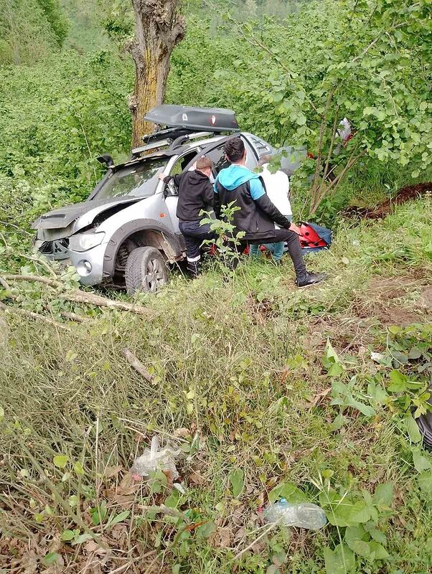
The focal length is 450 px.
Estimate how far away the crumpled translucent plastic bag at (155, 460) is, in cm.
235.5
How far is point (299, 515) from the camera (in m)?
2.24
